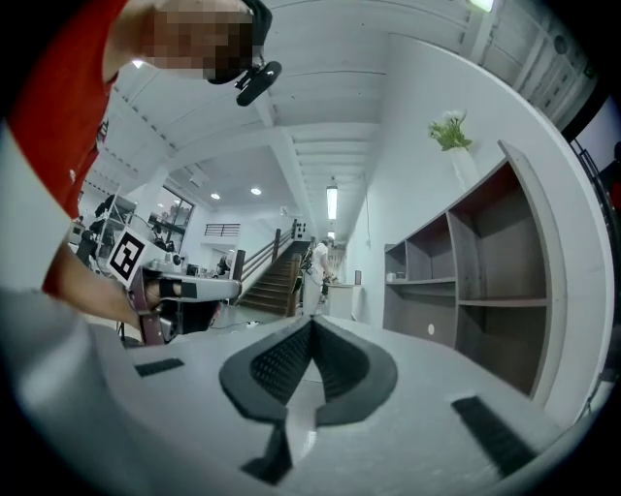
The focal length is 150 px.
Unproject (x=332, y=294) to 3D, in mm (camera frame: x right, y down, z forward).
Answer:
(261, 681, 1855)

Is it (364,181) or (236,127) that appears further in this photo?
(364,181)

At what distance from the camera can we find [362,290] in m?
2.265

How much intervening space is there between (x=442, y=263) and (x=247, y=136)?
228.0 centimetres

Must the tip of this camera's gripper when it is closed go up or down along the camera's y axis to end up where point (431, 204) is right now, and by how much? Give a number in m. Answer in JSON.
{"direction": "up", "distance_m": 0.245}

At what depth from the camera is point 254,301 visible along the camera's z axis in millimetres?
3333

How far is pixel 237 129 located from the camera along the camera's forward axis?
1.586 meters

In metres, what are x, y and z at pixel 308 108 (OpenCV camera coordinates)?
(-0.053, -1.580, 1.368)

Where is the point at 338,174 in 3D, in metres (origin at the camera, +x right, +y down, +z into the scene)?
(0.473, -1.253, 2.540)

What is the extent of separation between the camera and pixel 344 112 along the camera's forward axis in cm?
136.4

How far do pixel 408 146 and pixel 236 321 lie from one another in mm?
2969

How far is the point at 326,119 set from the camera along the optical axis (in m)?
1.408

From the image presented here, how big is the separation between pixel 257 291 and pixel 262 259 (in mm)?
1123

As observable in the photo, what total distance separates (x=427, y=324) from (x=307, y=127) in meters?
2.114

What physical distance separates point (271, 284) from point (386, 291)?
350.0 cm

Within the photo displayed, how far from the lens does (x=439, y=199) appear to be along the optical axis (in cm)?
54.3

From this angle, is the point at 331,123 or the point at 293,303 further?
the point at 293,303

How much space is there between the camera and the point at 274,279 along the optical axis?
412.5 centimetres

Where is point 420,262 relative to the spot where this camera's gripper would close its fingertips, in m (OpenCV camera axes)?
(0.531, 0.042, 0.505)

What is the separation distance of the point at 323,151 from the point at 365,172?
2.737 ft

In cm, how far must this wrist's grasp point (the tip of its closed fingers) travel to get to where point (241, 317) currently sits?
280.7

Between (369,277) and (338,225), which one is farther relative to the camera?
(338,225)

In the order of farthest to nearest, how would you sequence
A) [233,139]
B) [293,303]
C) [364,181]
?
[293,303]
[364,181]
[233,139]

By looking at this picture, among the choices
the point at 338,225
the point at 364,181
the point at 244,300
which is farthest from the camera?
the point at 338,225

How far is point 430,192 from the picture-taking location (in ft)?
2.004

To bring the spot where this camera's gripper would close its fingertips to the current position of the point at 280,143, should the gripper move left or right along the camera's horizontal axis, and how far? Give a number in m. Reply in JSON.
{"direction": "left", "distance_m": 0.409}

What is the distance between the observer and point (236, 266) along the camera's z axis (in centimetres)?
313.3
